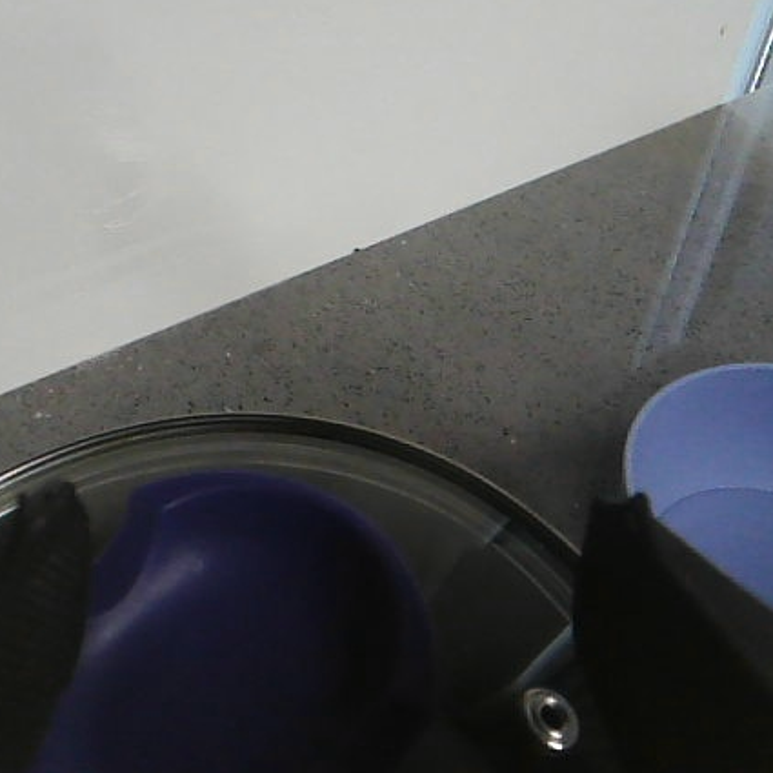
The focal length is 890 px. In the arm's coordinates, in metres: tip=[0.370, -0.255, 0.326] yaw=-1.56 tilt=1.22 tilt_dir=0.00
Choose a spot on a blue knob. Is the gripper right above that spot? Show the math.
Blue knob: at (246, 630)
Spot straight below the gripper: (315, 745)
Offset right in the image ≈ -0.013 m
Offset up in the image ≈ 0.018 m
Image right, in the arm's axes = (cos(yaw), sin(yaw)) = (cos(-1.56), sin(-1.56)) = (0.011, -1.000)
Image up, in the arm's axes = (-sin(yaw), cos(yaw)) = (1.000, 0.011)
Move = offset right · image right + offset up · image up = -0.013 · (0.011, -1.000) + 0.018 · (1.000, 0.011) = (0.018, 0.013) m
Goal = tip + move = (0.370, -0.255) + (0.018, 0.013) = (0.388, -0.242) m
Distance to move = √(0.018² + 0.013²) = 0.022 m
Lined up (within 0.02 m)? 0.022 ≥ 0.02, so no
